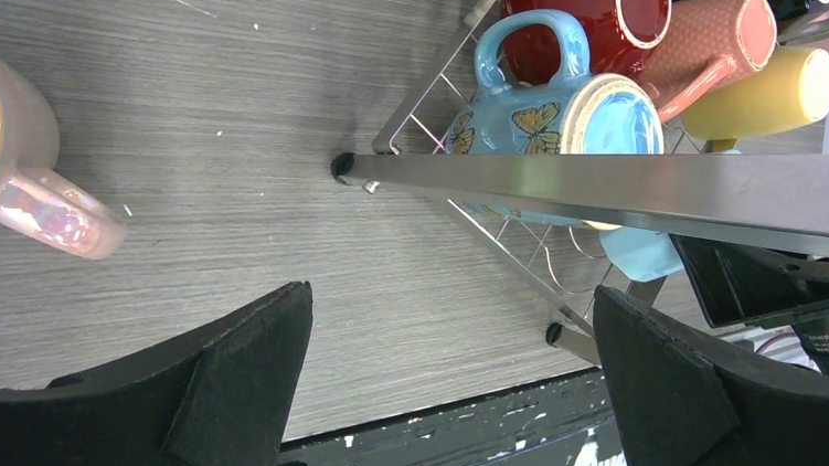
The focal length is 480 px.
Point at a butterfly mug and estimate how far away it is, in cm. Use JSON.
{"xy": [584, 114], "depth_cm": 23.7}
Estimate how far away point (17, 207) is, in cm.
17.6
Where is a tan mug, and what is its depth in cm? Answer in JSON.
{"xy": [41, 204], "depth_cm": 18.1}
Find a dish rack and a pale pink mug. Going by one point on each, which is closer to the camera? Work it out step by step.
Dish rack: at (532, 246), depth ≈ 44.4 cm
Pale pink mug: at (714, 50), depth ≈ 33.4 cm
Comparison: 33.4 < 44.4
Closer to the camera: pale pink mug
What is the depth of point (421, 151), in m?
0.375
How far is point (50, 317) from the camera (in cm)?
26.7
